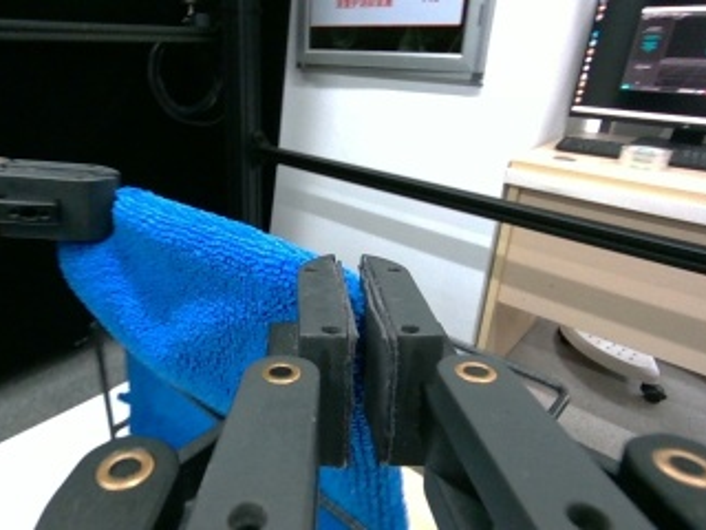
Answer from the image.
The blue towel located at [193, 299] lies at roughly 6 in from the camera.
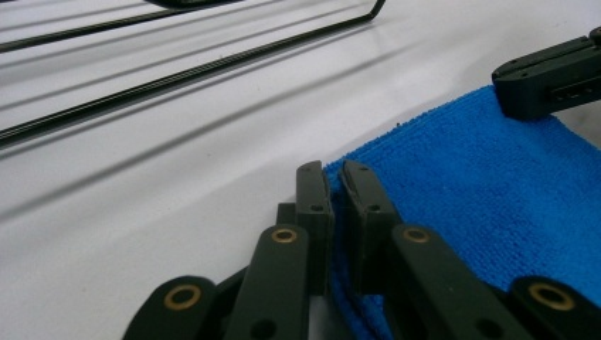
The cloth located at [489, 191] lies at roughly 4 in from the camera.
